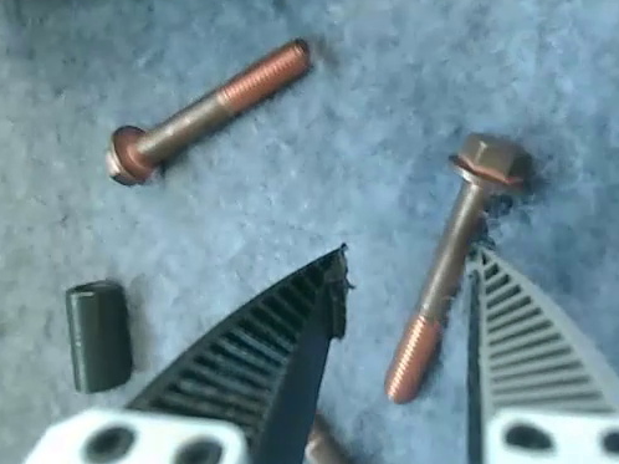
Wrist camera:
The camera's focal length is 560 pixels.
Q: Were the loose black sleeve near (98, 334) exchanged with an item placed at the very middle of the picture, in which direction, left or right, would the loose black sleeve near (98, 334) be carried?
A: right
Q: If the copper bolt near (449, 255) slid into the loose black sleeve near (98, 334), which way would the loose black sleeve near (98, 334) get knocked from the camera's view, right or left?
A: left
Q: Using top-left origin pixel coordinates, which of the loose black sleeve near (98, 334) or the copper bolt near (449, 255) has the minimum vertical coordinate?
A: the copper bolt
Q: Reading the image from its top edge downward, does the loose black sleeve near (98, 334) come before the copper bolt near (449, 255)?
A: no
